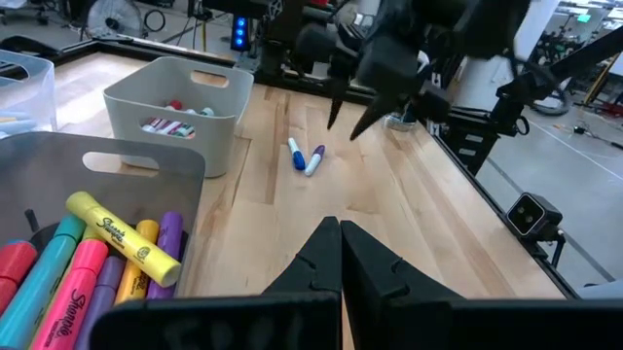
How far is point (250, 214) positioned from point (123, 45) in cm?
67.9

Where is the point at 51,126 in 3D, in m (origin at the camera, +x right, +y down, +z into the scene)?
(-0.328, -0.064, 0.388)

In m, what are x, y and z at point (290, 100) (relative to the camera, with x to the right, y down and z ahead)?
(-0.055, -0.179, 0.727)

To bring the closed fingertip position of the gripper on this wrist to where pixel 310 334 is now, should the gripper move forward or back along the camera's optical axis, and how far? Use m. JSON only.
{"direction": "back", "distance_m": 0.073}

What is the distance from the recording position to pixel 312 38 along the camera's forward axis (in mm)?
337

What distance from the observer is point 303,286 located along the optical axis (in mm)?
62

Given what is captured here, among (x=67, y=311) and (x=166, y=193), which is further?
(x=166, y=193)

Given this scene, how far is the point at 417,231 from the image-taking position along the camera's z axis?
1.335ft

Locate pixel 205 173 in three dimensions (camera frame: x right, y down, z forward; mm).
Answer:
(-134, -6, 390)

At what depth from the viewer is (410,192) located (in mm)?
488

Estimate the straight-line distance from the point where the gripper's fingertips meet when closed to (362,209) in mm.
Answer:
318

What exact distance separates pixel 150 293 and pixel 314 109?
0.556 m

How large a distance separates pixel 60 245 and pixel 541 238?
1.800 ft

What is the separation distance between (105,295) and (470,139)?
3.149 feet

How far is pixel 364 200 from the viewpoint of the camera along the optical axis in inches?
17.41

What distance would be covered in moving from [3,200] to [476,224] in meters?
0.519

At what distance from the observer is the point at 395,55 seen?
30.0 centimetres

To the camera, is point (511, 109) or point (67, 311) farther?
point (511, 109)

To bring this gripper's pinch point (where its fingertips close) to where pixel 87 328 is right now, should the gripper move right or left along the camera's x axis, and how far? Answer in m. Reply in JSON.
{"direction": "left", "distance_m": 0.147}

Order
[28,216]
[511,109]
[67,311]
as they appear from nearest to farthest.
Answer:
[67,311], [28,216], [511,109]

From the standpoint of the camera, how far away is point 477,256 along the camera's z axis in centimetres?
39.2

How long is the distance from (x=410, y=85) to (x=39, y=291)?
1.080ft

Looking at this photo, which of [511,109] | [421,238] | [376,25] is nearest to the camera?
[376,25]

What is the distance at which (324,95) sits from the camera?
2.647ft

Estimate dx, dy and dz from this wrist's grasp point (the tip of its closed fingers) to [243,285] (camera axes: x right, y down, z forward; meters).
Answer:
(-0.071, 0.074, 0.163)

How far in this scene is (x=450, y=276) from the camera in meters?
0.347

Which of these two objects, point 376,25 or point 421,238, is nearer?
point 376,25
